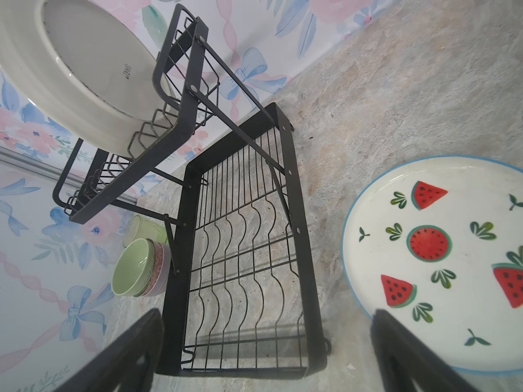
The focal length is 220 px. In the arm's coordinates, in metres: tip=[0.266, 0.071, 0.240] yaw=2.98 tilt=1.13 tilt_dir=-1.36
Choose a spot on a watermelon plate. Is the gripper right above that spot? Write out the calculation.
Watermelon plate: at (463, 258)
Where the gripper would land: (383, 328)
Offset right in the image ≈ 0.092 m
Offset up in the image ≈ 0.058 m
Image right, in the arm's axes = (cos(yaw), sin(yaw)) = (cos(2.98), sin(2.98)) = (-0.987, 0.161)
Image up, in the arm's axes = (-sin(yaw), cos(yaw)) = (-0.161, -0.987)
Move = offset right × image right + offset up × image up = 0.092 × (-0.987, 0.161) + 0.058 × (-0.161, -0.987) = (-0.100, -0.042) m
New position = tip + move = (0.266, 0.071) + (-0.100, -0.042) = (0.166, 0.029) m
Distance to move = √((-0.100)² + (-0.042)²) = 0.108 m
Lined up (within 0.02 m)? 0.108 ≥ 0.02, so no
